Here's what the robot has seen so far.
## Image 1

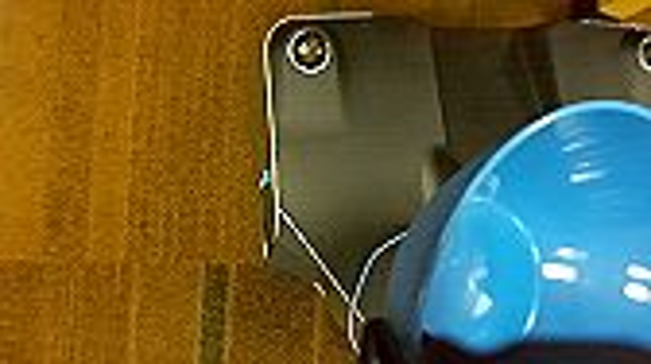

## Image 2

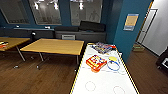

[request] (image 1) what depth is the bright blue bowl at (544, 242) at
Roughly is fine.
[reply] 0.18 m
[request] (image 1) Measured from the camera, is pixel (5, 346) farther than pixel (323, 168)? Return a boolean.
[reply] true
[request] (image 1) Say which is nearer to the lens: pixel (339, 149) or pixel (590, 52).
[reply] pixel (339, 149)
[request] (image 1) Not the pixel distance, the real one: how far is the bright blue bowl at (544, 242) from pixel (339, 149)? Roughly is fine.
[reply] 0.28 m
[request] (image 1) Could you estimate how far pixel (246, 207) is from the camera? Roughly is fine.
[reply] 0.71 m
